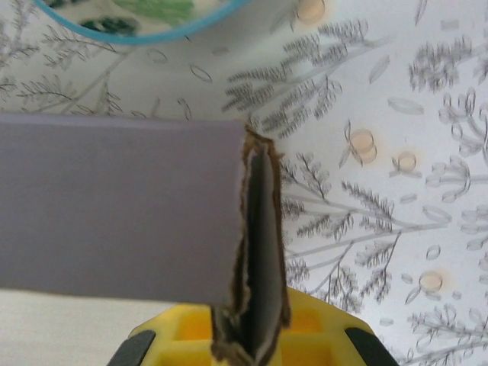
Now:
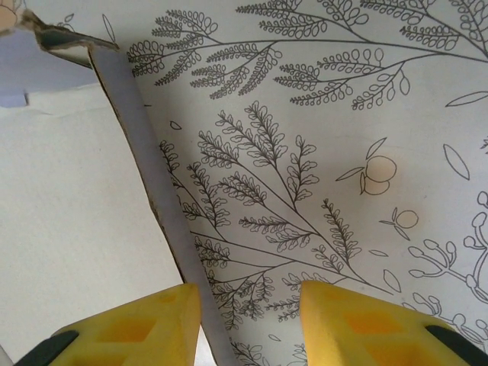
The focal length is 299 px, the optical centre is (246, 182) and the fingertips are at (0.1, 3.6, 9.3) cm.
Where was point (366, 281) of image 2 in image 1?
[417, 225]
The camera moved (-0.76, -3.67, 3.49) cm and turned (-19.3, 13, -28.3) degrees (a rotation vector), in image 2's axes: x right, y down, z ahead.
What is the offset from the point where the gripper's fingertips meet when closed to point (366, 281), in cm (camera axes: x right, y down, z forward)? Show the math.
Same point in image 1: (417, 225)
Lens distortion: small
With the camera's turn undone = (417, 225) rotated by (19.3, -13, 28.3) degrees = (322, 180)
Parallax in y = 180 - 281 = -101 px
Pixels from centre = 180 - 182 = -2 px
Depth = (focal length · move down - pixels from centre · move ahead) / parallax = (299 · (-3.67) - (-2) · 3.49) / (-101) = (-1097.33 - (-6.98)) / (-101) = -1090.35 / (-101) = 10.8 cm
Right of the camera = (x - centre x) · depth / focal length = (366 - 246) · 10.8 / 299 = 4.3 cm
Down from the camera = (y - centre y) · depth / focal length = (281 - 182) · 10.8 / 299 = 3.6 cm
From the fingertips = (right, down, depth) - fingertips = (4.3, 3.6, 10.8) - (0.1, 3.6, 9.3) = (4.2, 0.0, 1.5) cm
Is that point where the fingertips would close? maybe
